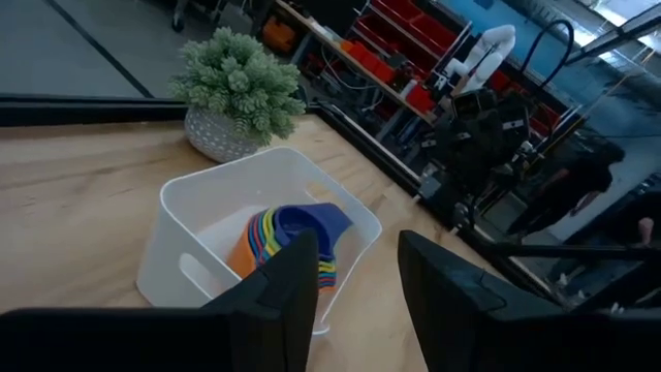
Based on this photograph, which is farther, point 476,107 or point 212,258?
point 476,107

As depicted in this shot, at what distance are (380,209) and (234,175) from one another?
14.40 inches

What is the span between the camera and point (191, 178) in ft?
0.764

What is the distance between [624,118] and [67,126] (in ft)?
18.337

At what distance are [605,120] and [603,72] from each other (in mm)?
617

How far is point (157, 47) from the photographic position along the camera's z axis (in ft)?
9.089

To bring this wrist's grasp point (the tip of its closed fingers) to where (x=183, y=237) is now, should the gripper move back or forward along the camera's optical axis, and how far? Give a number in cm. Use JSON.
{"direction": "forward", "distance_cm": 8.8}

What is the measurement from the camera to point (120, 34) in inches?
100.06

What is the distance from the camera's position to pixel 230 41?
37.1 cm

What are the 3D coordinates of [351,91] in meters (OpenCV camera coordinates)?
(0.211, -1.095, 3.745)

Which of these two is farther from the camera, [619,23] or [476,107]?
[619,23]

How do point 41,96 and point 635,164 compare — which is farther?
point 635,164

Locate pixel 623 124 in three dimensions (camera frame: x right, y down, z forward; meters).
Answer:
(3.684, -0.821, 4.191)

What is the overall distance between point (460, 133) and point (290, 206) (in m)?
0.433

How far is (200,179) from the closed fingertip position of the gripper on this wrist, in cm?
17.4

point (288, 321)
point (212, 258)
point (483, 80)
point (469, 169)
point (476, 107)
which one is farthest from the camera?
point (483, 80)

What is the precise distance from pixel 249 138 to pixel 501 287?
0.349 metres

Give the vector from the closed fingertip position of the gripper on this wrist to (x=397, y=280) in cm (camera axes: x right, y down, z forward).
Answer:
(7.8, 10.5, 34.6)

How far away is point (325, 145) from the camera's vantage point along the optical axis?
2.292 feet

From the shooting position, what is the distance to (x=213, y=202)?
0.294 m

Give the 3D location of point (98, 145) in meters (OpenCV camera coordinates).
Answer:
(-0.224, -0.042, 0.317)

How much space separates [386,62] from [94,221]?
345.1cm

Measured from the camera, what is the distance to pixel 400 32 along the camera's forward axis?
163.13 inches

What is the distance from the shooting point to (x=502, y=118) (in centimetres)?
56.8

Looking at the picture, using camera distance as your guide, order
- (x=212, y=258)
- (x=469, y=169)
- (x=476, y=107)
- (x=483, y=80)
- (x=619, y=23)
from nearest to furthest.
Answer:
1. (x=212, y=258)
2. (x=476, y=107)
3. (x=469, y=169)
4. (x=483, y=80)
5. (x=619, y=23)

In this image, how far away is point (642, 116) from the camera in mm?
4090

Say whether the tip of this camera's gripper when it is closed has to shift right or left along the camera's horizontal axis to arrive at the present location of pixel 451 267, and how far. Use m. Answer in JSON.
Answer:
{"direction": "right", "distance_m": 0.017}
